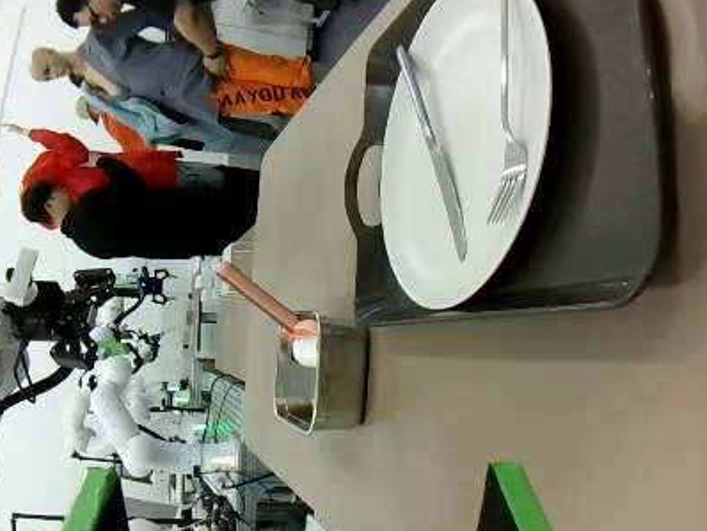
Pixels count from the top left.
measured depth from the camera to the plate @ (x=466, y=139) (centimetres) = 47.5
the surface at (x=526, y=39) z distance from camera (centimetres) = 38.9
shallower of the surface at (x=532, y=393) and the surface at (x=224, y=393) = surface at (x=532, y=393)
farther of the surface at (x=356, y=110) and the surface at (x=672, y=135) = surface at (x=356, y=110)
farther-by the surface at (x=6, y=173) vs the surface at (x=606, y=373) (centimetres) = 372.2
